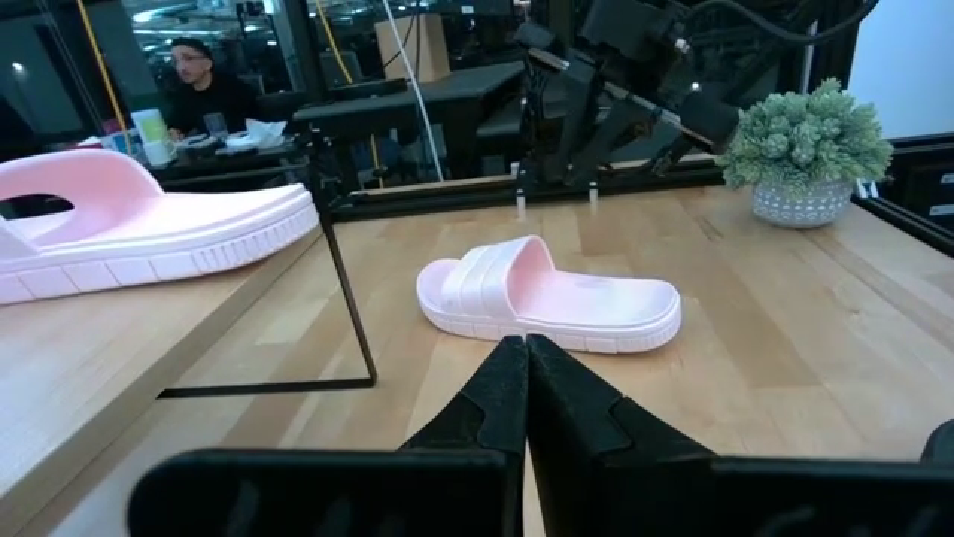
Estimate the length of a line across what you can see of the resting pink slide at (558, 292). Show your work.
True size ≈ 23.6 cm
Edge pixels: (419, 276), (678, 307)
Size in the image = √((678 - 419)² + (307 - 276)²) = 261 px
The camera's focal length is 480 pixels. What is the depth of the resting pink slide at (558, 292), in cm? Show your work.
Depth = focal length · true size / size in the image = 480 · 23.6 / 261 = 43.4 cm
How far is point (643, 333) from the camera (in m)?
0.365
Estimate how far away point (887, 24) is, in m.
0.597
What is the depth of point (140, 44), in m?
2.512
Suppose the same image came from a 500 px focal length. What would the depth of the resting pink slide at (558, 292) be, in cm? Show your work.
Depth = focal length · true size / size in the image = 500 · 23.6 / 261 = 45.2 cm
